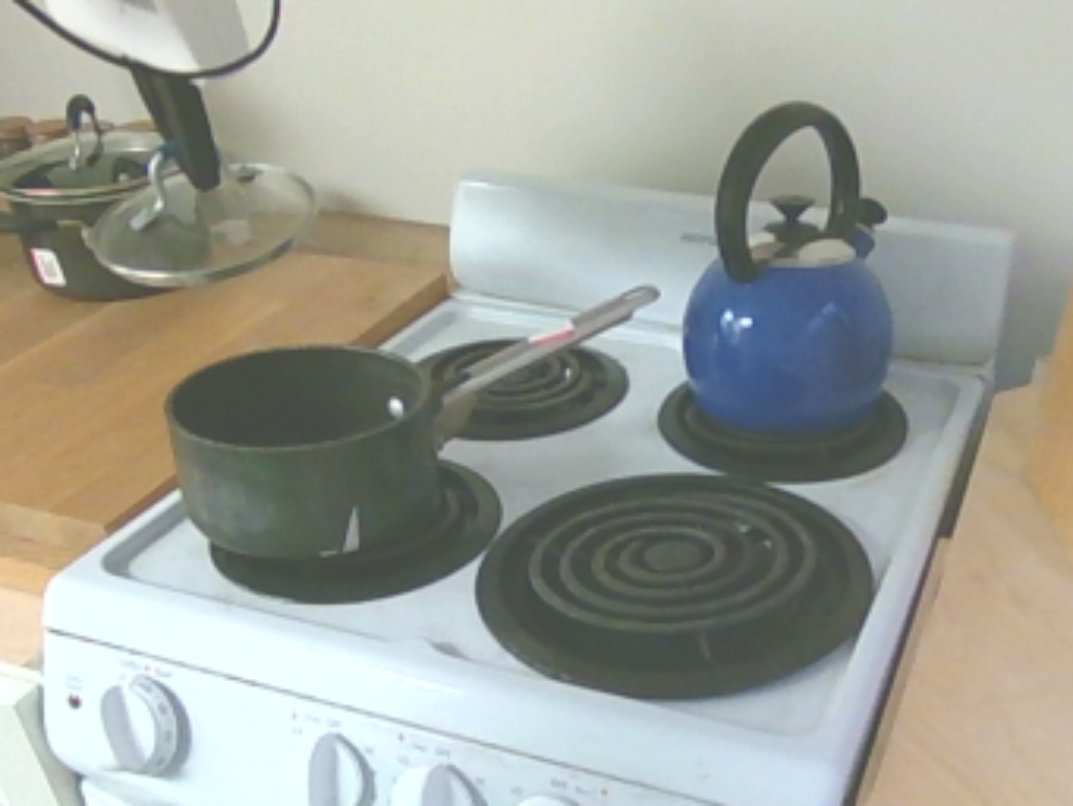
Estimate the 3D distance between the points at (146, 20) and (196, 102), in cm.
8.0
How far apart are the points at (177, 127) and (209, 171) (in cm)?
4.2
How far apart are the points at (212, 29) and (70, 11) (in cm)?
16.0
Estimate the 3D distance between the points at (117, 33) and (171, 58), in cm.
6.4
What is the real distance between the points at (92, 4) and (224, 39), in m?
0.121
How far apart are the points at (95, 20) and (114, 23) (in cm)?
2.7
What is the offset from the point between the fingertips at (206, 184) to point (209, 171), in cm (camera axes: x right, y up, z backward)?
0.7, 0.5, 1.2
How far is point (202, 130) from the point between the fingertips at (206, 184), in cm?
4.4
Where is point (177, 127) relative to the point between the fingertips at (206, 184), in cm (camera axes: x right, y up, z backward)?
-0.1, 2.3, 4.9
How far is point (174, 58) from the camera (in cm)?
74.5
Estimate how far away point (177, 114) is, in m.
0.814
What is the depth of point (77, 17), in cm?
80.9
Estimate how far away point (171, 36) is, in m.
0.731
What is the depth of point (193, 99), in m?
0.817
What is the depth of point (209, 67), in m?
0.732
